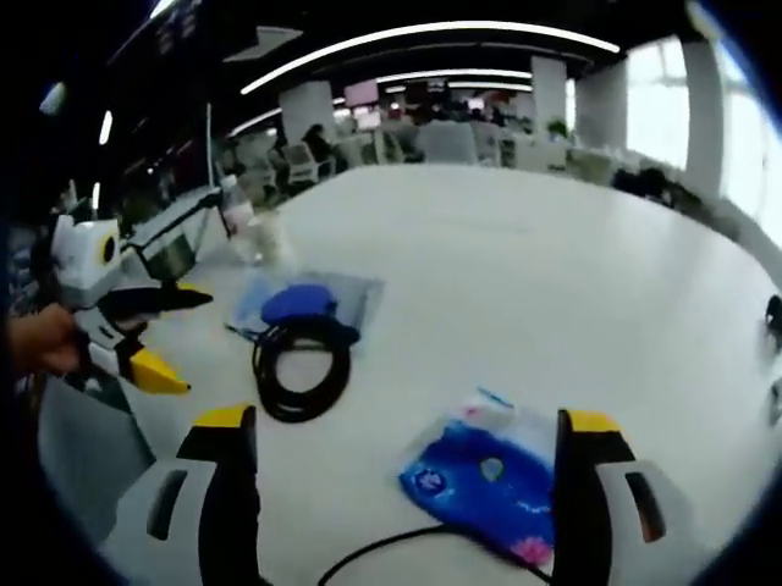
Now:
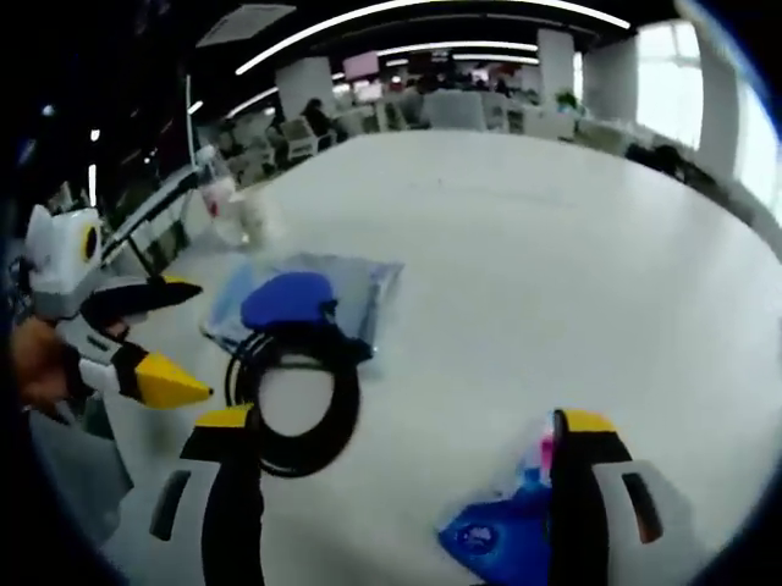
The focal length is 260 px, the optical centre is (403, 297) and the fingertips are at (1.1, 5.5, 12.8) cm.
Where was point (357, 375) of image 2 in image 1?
[349, 354]
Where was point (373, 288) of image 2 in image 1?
[363, 297]
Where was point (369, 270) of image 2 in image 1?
[360, 285]
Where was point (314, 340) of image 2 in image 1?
[320, 328]
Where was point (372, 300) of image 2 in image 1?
[362, 305]
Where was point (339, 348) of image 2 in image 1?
[337, 335]
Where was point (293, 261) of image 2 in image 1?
[302, 277]
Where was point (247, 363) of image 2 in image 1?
[266, 347]
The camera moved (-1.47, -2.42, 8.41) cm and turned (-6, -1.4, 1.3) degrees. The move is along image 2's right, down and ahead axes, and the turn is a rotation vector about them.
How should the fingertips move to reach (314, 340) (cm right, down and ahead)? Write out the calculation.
In image 1: (320, 328)
Lens distortion: small
Without the rotation = (320, 328) rotated by (6, 1.4, -1.3) degrees = (328, 302)
Parallax in y = 302 - 340 = -38 px
Pixels from centre = 302 - 297 = 5 px
Depth = (focal length * move down - pixels from centre * move ahead) / parallax = (260 * (-2.42) - 5 * 8.41) / (-38) = (-629.2 - 42.05) / (-38) = -671.25 / (-38) = 17.7 cm
Right of the camera: about -6.3 cm
Down from the camera: about 3.1 cm
From the fingertips = (right, down, depth) - fingertips = (-6.3, 3.1, 17.7) - (1.1, 5.5, 12.8) = (-7.4, -2.4, 4.9) cm
If I closed now, would that point be between the fingertips? no
